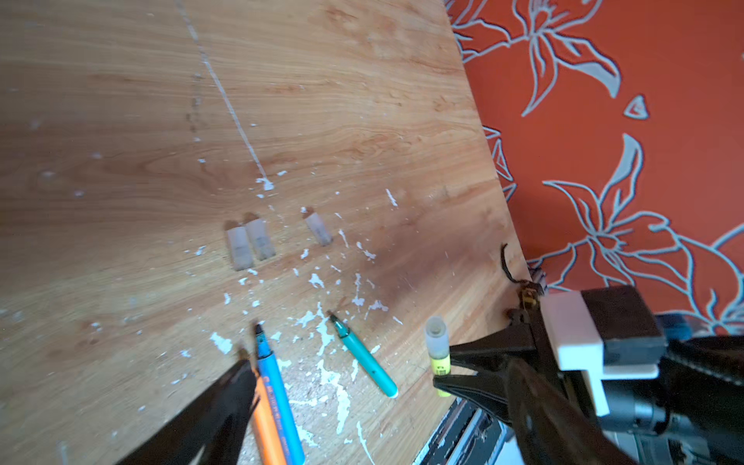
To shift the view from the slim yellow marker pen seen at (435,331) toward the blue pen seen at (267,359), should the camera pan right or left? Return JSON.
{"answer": "left"}
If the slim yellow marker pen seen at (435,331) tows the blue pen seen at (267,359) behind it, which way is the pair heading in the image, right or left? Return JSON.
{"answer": "right"}
